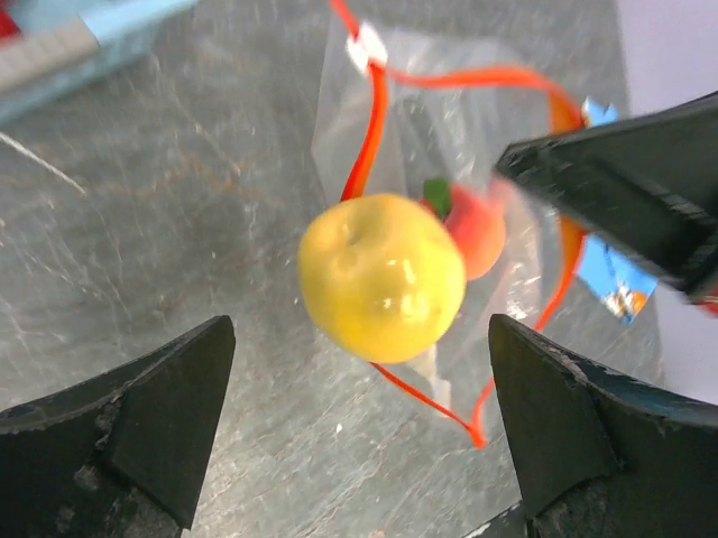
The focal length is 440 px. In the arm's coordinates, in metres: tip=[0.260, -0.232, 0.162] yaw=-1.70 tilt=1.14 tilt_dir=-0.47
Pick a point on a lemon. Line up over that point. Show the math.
Lemon: pixel (381, 277)
Going straight down, the gripper lands at: (218, 330)
Error right in the image: about 0.016 m
Error up in the image: about 0.018 m
Image right, in the arm's axes = (cos(yaw), sin(yaw)) = (cos(-1.70), sin(-1.70)) = (-0.129, -0.992)
Image up, in the arm's axes = (-sin(yaw), cos(yaw)) = (0.992, -0.129)
Move = error right * image right + error up * image up = 0.016 * (-0.129, -0.992) + 0.018 * (0.992, -0.129) = (0.016, -0.018) m
Target = tip + move = (0.260, -0.232) + (0.016, -0.018) = (0.276, -0.250) m
Distance to move = sqrt(0.016^2 + (-0.018)^2) = 0.024 m
Lined up before the move (within 0.02 m)? 0.024 >= 0.02, so no
